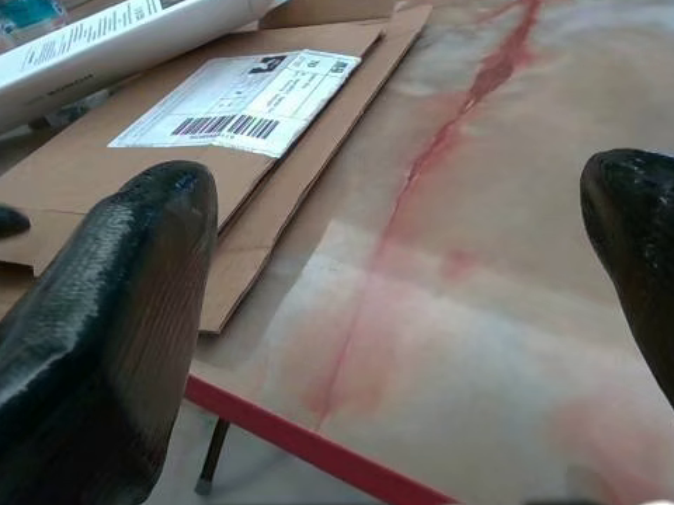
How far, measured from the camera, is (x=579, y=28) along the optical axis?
0.900 ft

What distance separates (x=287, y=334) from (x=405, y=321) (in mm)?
33

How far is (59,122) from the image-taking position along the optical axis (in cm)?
32.7

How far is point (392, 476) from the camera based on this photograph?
126mm

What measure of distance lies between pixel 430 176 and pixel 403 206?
0.020 meters

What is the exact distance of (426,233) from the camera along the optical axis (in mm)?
182

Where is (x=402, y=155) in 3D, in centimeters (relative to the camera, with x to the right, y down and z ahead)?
(2.5, -3.8, 22.1)

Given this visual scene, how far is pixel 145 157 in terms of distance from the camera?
0.785ft

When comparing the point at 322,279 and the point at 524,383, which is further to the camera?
the point at 322,279

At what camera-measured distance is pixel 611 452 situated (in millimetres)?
117

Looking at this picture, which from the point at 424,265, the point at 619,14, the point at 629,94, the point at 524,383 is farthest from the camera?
the point at 619,14

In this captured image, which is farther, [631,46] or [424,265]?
[631,46]

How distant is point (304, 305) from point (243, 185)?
2.31 inches

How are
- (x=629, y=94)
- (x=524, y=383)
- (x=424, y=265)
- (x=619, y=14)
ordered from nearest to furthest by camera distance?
1. (x=524, y=383)
2. (x=424, y=265)
3. (x=629, y=94)
4. (x=619, y=14)

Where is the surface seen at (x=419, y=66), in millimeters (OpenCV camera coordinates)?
(41, -93, 282)

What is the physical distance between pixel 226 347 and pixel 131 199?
9.7 cm

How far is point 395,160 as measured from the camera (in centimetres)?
21.9

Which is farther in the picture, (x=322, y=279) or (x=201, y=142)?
(x=201, y=142)

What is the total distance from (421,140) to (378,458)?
13.4 cm

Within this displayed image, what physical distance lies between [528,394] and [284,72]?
0.663 ft

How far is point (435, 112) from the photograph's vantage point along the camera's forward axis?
0.242 metres

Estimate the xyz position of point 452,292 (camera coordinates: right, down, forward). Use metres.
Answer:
(0.032, 0.011, 0.160)

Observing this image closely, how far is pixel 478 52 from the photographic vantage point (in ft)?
0.916
